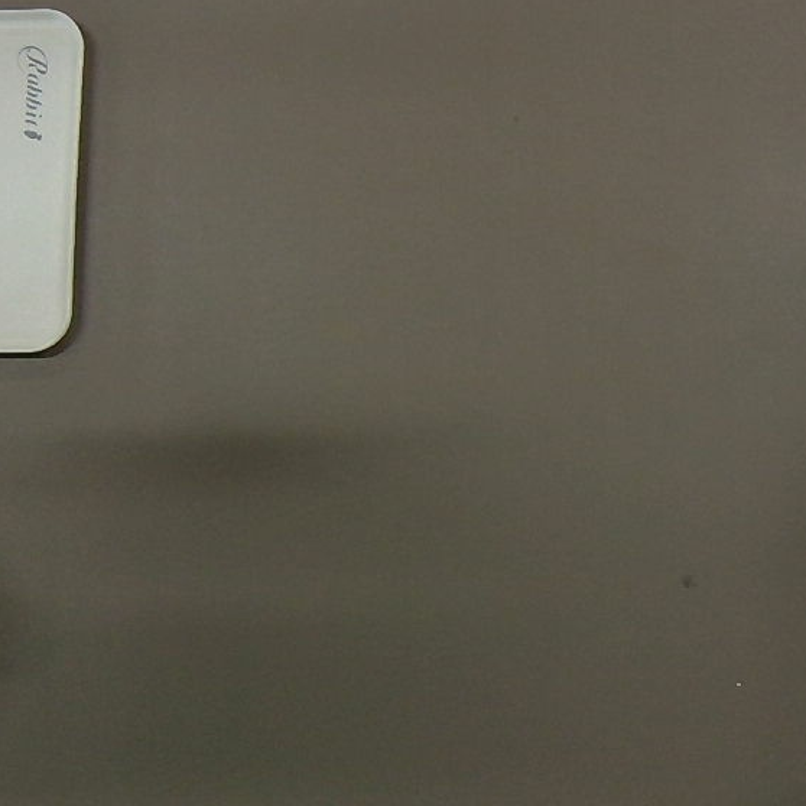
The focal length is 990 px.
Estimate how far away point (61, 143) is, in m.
0.871
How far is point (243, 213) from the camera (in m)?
0.876
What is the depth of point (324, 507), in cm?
84.3
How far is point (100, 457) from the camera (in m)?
0.845
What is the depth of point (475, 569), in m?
0.838
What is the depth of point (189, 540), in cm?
84.3
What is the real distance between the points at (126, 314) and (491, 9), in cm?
42.0
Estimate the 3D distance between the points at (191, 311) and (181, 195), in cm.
10.5
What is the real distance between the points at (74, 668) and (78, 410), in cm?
21.2
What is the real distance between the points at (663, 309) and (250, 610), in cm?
43.7
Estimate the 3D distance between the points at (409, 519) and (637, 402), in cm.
21.9
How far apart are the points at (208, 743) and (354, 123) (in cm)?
54.1
